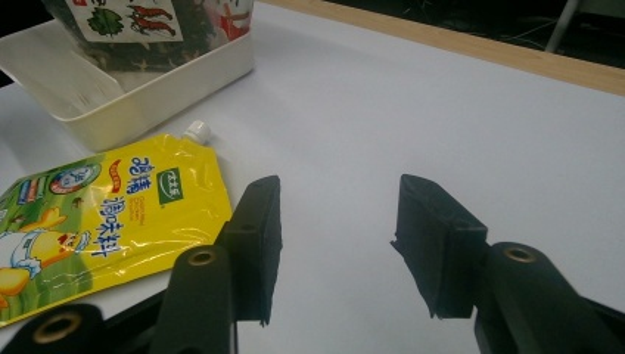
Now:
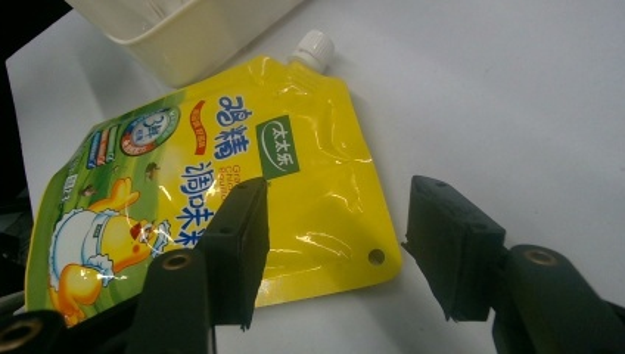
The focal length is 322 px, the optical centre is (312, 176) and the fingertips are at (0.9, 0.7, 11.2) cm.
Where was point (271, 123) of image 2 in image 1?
[167, 172]
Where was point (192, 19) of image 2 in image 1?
[117, 109]
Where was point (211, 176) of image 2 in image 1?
[123, 204]
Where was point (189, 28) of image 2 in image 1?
[114, 114]
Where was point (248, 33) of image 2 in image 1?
[155, 119]
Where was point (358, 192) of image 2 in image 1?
[217, 207]
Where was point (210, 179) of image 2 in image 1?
[122, 206]
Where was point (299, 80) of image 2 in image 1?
[187, 148]
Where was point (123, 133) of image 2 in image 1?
[51, 180]
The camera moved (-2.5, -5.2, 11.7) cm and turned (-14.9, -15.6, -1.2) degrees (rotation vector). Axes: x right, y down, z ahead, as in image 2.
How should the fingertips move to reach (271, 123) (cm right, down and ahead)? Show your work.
Match in image 1: (167, 172)
Lens distortion: small
Without the rotation = (167, 172) rotated by (14.9, 15.6, 1.2) degrees = (261, 87)
Parallax in y = 87 - 123 = -36 px
Pixels from centre = 87 - 176 = -89 px
Depth = (focal length * move down - pixels from centre * move ahead) / parallax = (322 * (-5.2) - (-89) * 11.7) / (-36) = (-1674.4 - (-1041.3)) / (-36) = -633.1 / (-36) = 17.6 cm
Right of the camera = (x - centre x) * depth / focal length = (271 - 312) * 17.6 / 322 = -2.2 cm
Down from the camera = (y - centre y) * depth / focal length = (123 - 176) * 17.6 / 322 = -2.9 cm
From the fingertips = (right, down, depth) - fingertips = (-2.2, -2.9, 17.6) - (0.9, 0.7, 11.2) = (-3.1, -3.6, 6.4) cm
Between the fingers? no
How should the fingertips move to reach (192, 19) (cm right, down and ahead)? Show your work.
Match in image 1: (117, 109)
Lens distortion: small, but there's too little parallax to triangulate reliably
Estimated depth ~ 19.0 cm
Right of the camera = (x - centre x) * depth / focal length = (192 - 312) * 19.0 / 322 = -7.1 cm
Down from the camera = (y - centre y) * depth / focal length = (19 - 176) * 19.0 / 322 = -9.3 cm
From the fingertips = (right, down, depth) - fingertips = (-7.1, -9.3, 19.0) - (0.9, 0.7, 11.2) = (-8.0, -10.0, 7.8) cm
Between the fingers? no
